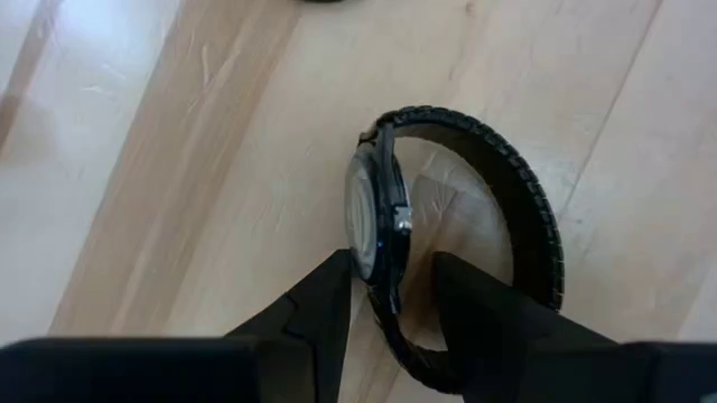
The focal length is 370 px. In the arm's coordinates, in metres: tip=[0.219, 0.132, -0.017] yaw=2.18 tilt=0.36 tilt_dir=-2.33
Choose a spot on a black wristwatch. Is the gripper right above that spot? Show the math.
Black wristwatch: at (449, 242)
Where the gripper would land: (394, 265)
Error right in the picture ≈ 0.016 m
Error up in the picture ≈ 0.007 m
Picture right, in the arm's axes = (cos(yaw), sin(yaw)) = (cos(2.18), sin(2.18)) = (-0.572, 0.820)
Picture up, in the arm's axes = (-sin(yaw), cos(yaw)) = (-0.820, -0.572)
Move = error right · picture right + error up · picture up = 0.016 · (-0.572, 0.820) + 0.007 · (-0.820, -0.572) = (-0.015, 0.009) m
Goal = tip + move = (0.219, 0.132) + (-0.015, 0.009) = (0.204, 0.141) m
Distance to move = √((-0.015)² + 0.009²) = 0.017 m
Lined up (within 0.02 m)? 0.017 < 0.02, so yes
